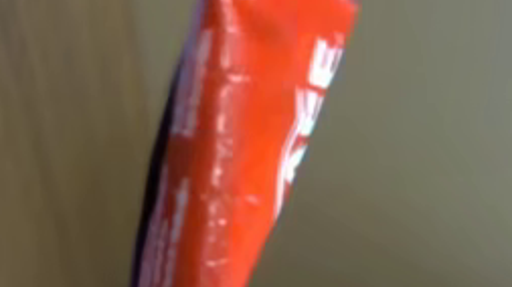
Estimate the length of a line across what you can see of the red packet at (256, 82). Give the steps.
Actual size ≈ 1.6 cm
Edges: (184, 55), (320, 106)
Size in pixels = √((320 - 184)² + (106 - 55)²) = 145 px
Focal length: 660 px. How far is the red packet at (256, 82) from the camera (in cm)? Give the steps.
Distance from the camera = focal length · actual size / size in pixels = 660 · 1.6 / 145 = 7.3 cm
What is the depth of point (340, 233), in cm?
44.0
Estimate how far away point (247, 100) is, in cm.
6.7
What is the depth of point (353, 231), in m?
0.434
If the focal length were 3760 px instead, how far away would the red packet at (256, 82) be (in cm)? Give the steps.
Distance from the camera = focal length · actual size / size in pixels = 3760 · 1.6 / 145 = 41.5 cm
